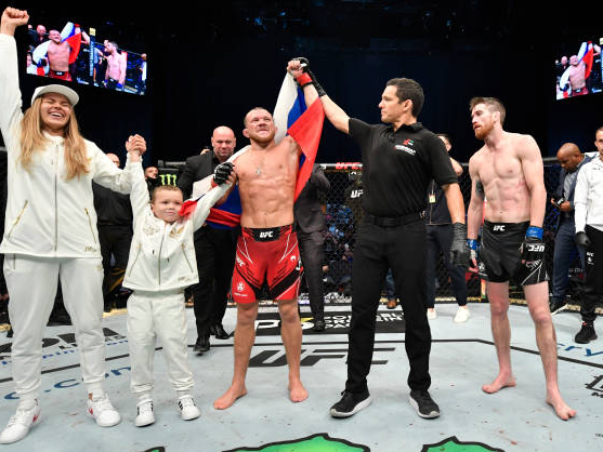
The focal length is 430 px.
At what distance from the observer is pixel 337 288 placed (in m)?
5.60

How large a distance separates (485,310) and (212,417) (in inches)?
143

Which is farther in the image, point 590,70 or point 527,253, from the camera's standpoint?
point 590,70

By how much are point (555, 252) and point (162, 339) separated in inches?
166

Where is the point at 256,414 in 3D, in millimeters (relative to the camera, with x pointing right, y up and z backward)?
(-248, -1031, -2337)

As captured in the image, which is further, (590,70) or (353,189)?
(590,70)

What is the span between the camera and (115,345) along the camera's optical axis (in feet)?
11.9

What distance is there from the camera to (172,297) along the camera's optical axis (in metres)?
2.36

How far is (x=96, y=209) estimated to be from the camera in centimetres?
467

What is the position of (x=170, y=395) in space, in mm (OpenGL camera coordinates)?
(-799, -1034, -2615)

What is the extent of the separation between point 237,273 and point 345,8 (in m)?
8.07

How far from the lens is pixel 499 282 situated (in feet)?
8.60

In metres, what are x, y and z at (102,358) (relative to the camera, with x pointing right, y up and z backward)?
(-1.08, -0.72, -2.33)

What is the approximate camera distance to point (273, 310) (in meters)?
5.02

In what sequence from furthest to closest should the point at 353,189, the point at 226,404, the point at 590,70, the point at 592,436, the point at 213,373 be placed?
the point at 590,70
the point at 353,189
the point at 213,373
the point at 226,404
the point at 592,436

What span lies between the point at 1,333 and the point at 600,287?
5499 mm

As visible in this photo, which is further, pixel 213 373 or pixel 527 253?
pixel 213 373

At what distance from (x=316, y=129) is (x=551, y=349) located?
1.87 m

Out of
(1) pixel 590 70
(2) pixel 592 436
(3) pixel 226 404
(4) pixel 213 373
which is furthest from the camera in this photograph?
(1) pixel 590 70

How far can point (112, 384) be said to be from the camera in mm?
2773

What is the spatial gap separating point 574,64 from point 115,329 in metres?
10.2

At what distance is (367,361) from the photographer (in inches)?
95.6

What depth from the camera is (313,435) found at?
2.09 m
